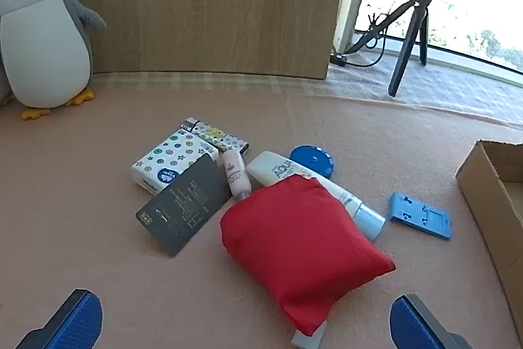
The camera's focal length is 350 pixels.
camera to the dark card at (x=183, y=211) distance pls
Approximately 12 inches.
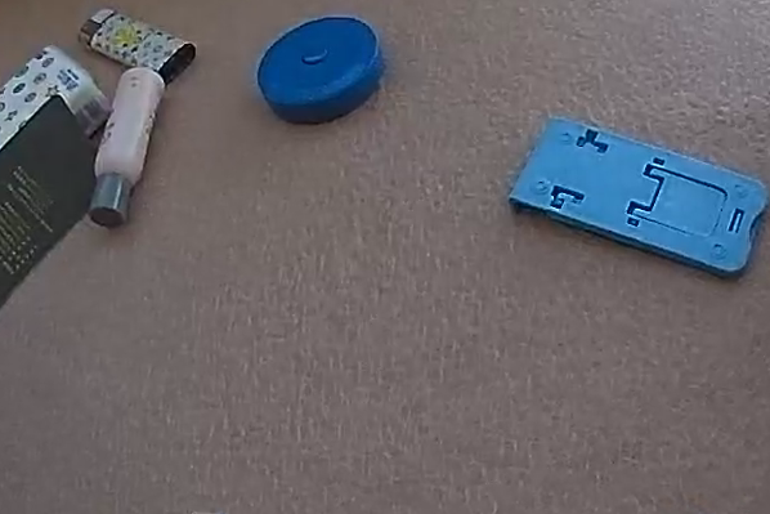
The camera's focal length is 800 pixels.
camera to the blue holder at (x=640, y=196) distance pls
Approximately 9 inches.
